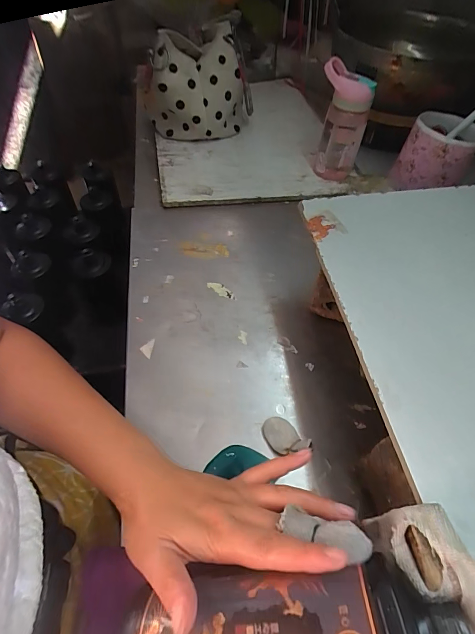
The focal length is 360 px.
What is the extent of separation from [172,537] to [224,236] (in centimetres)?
43.6

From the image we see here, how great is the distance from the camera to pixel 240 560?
23.3 centimetres

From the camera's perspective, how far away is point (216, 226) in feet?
1.94

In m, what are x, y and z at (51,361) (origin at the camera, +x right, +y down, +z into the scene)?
(-0.184, 0.044, 0.354)

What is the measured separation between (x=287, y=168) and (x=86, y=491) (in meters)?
0.59

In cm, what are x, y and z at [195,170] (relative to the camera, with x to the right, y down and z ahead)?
(-7.7, -26.8, 65.7)

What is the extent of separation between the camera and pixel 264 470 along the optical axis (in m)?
0.30

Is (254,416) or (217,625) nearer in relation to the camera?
(217,625)

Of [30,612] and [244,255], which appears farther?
[244,255]

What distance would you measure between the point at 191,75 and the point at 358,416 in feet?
2.00

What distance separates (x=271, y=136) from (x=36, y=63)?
1071mm

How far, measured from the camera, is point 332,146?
2.096 feet

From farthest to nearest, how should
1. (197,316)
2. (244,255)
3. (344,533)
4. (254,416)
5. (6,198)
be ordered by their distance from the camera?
(6,198), (244,255), (197,316), (254,416), (344,533)

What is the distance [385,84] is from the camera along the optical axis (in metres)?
0.56

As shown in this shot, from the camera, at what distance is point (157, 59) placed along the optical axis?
0.58 m

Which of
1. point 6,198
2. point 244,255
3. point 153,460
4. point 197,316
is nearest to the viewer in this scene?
point 153,460

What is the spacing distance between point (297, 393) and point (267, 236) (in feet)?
0.88

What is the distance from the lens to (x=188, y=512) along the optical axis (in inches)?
10.26

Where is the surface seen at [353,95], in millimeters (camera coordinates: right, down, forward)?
(176, -335, 544)

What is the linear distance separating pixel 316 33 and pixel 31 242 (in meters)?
0.94

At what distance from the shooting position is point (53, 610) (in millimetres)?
301

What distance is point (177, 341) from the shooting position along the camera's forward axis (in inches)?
18.17

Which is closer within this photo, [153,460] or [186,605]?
[186,605]
